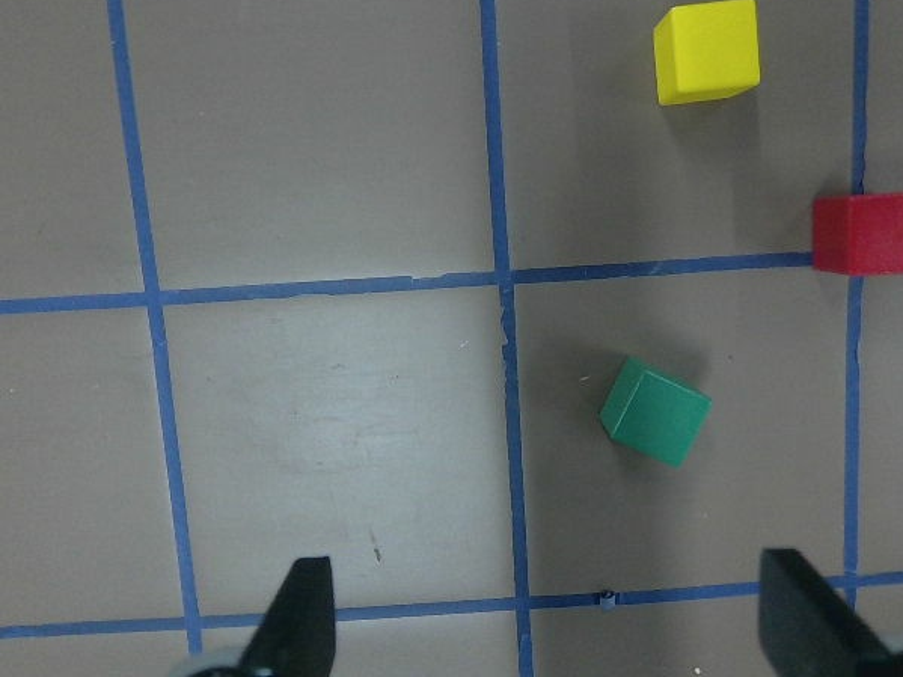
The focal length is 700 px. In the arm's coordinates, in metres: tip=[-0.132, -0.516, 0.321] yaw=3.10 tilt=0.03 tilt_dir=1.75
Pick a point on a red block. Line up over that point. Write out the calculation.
Red block: at (870, 232)
Going straight down, the gripper lands at: (501, 337)
Offset right in the image ≈ 0.225 m
Offset up in the image ≈ 0.071 m
Image right, in the arm's axes = (cos(yaw), sin(yaw)) = (cos(3.10), sin(3.10)) = (-0.999, 0.042)
Image up, in the arm's axes = (-sin(yaw), cos(yaw)) = (-0.042, -0.999)
Move = offset right × image right + offset up × image up = 0.225 × (-0.999, 0.042) + 0.071 × (-0.042, -0.999) = (-0.228, -0.061) m
Goal = tip + move = (-0.132, -0.516) + (-0.228, -0.061) = (-0.360, -0.577) m
Length of the move = √((-0.228)² + (-0.061)²) = 0.236 m
Lined up before the move (within 0.02 m)? 0.236 ≥ 0.02, so no
